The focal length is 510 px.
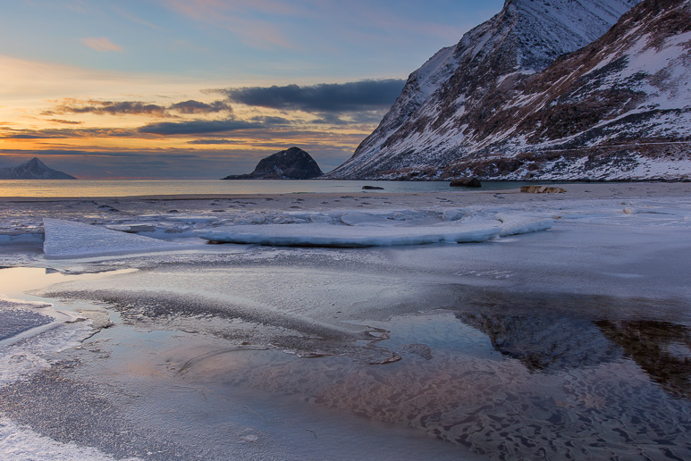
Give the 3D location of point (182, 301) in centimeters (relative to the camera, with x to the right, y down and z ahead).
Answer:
(-185, 81, 568)

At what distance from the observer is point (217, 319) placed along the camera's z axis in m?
4.99

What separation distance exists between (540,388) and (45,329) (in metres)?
4.11

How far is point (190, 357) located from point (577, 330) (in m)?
3.45

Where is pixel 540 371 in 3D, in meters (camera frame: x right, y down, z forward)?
(1.40, 1.03, 3.83)

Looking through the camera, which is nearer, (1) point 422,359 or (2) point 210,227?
(1) point 422,359

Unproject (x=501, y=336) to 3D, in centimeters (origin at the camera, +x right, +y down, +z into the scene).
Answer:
(136, 94, 465)

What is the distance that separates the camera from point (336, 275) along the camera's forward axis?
7354mm

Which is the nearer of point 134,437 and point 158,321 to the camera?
point 134,437

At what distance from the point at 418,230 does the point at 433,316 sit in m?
6.70

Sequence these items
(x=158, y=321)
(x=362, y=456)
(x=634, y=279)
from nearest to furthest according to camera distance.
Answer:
(x=362, y=456) < (x=158, y=321) < (x=634, y=279)

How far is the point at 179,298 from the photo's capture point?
5801 millimetres

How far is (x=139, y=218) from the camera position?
14.7 meters

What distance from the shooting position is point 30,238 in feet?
33.3

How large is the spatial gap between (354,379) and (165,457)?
1496mm

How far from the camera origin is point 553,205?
72.9ft

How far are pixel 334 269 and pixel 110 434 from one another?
534 centimetres

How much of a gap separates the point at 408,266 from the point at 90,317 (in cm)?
482

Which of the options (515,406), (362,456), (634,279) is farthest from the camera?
(634,279)

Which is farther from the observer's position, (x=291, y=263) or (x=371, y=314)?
(x=291, y=263)

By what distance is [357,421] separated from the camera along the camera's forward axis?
2.97 meters

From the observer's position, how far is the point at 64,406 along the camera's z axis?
2.96m

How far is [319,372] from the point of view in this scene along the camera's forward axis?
3695 millimetres
